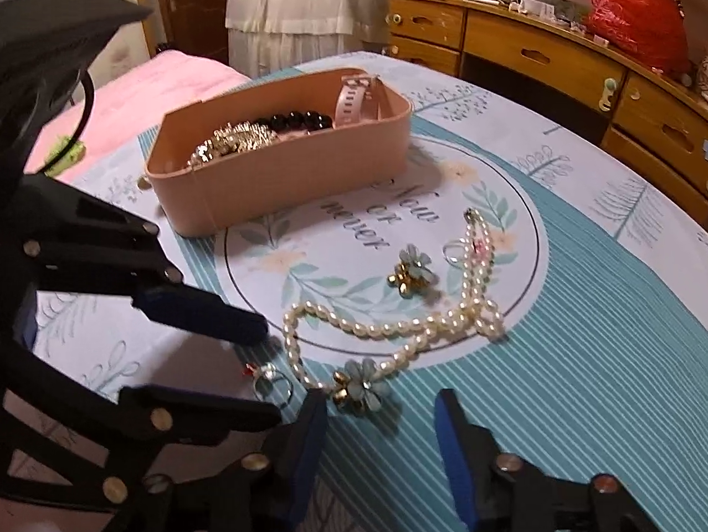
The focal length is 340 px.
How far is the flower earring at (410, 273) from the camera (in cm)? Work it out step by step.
True size ≈ 2.2 cm
Edge pixels: (396, 288), (428, 256)
Size in pixels = √((428 − 396)² + (288 − 256)²) = 45 px
Depth = focal length × true size ÷ size in pixels = 340 × 2.2 ÷ 45 = 16.6 cm
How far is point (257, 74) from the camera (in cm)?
152.4
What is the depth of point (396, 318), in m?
0.157
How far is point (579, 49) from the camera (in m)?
0.525
